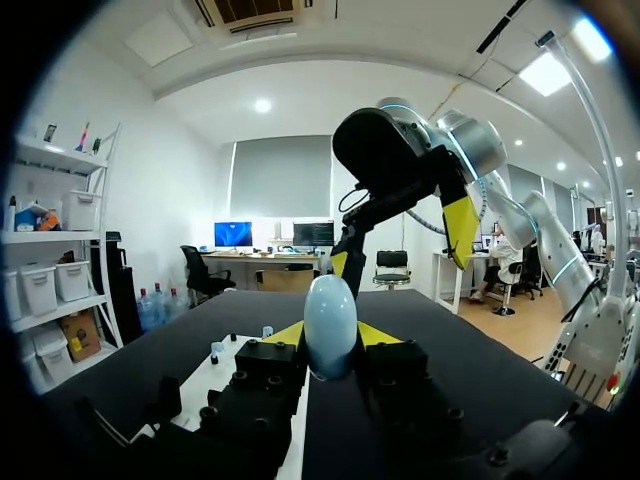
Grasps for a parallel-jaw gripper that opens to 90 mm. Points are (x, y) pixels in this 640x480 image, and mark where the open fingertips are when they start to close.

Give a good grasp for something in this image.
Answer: [[198, 363], [238, 351]]

